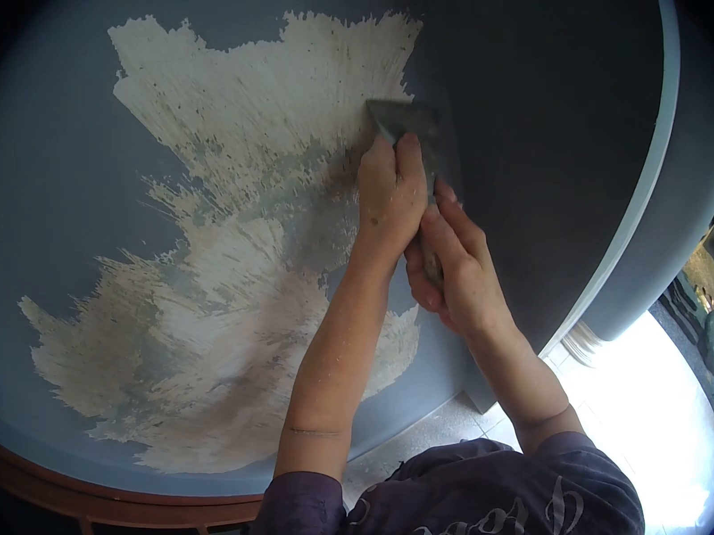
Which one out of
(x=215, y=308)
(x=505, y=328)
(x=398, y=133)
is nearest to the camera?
(x=505, y=328)

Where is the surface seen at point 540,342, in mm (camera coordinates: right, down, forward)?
(1095, 433, 1321)

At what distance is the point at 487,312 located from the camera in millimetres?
178

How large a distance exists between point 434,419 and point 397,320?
1.269m

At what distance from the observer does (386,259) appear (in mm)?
207

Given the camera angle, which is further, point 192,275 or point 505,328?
point 192,275

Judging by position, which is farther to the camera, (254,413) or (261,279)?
(254,413)

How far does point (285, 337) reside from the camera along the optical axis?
35.2 cm

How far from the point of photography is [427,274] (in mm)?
210

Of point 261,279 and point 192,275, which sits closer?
point 192,275

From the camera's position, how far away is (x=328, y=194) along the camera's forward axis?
0.832ft

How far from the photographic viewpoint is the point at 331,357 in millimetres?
233

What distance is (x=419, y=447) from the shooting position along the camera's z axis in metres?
1.326

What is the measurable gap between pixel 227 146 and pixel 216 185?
0.112 feet

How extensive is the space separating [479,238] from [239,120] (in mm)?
202

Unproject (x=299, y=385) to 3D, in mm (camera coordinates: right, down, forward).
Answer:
(-59, 118, 253)

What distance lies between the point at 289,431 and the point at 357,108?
1.070ft

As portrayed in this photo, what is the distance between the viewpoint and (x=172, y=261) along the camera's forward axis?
211 mm

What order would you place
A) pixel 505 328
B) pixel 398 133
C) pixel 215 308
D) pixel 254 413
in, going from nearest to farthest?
1. pixel 505 328
2. pixel 398 133
3. pixel 215 308
4. pixel 254 413

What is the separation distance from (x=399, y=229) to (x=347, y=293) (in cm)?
6.6

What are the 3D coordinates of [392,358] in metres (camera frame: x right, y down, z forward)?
(0.076, 0.196, 0.564)

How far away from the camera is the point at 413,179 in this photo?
0.192 metres

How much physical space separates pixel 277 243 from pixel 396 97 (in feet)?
0.592
